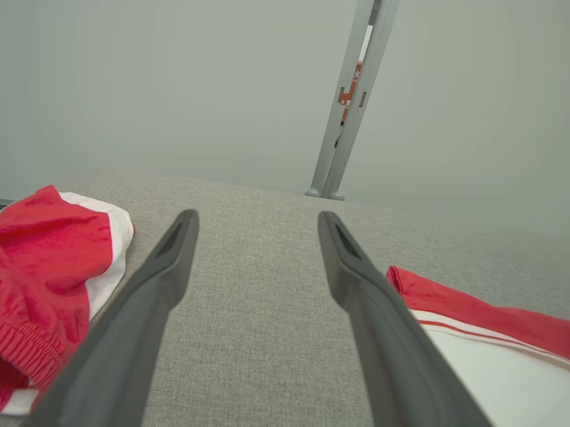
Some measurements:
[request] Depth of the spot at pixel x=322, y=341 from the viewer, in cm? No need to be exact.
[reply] I'd estimate 23cm.
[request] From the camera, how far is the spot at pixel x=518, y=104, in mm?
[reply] 710mm from the camera.
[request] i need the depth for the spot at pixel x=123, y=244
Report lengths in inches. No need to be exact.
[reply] Looks like 9in.
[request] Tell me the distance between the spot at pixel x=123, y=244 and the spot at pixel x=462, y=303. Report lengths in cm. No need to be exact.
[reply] Approximately 30cm.
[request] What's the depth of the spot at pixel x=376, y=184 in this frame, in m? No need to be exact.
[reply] It's 0.80m away.
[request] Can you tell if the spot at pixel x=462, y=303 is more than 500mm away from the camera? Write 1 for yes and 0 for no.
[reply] 0
